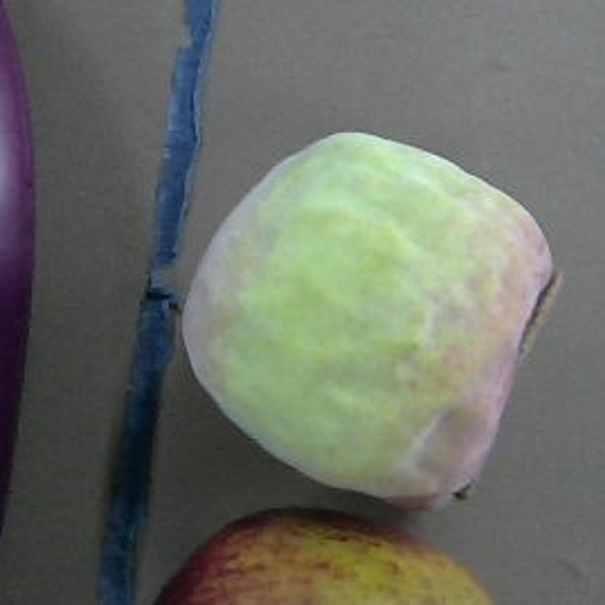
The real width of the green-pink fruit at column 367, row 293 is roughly 6.3 cm.
